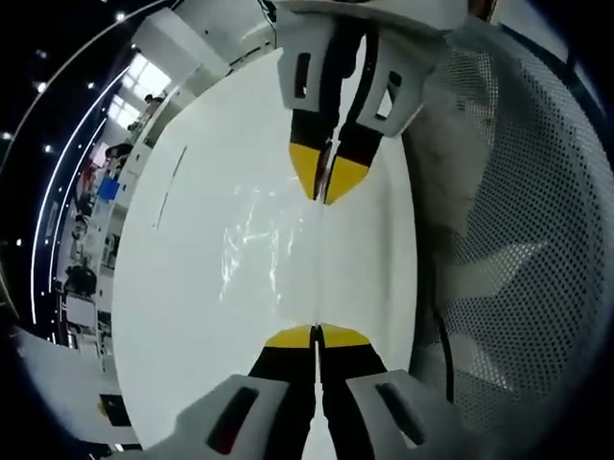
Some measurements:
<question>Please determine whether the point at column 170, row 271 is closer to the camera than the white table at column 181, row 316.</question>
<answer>Nope</answer>
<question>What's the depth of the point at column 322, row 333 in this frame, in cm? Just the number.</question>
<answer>9.4</answer>
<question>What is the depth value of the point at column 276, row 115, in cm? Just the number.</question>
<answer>34.7</answer>
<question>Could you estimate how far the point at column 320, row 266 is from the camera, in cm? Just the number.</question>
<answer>21.6</answer>
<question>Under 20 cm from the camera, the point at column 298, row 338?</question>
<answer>Yep</answer>
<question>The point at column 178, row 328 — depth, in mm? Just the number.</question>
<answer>288</answer>
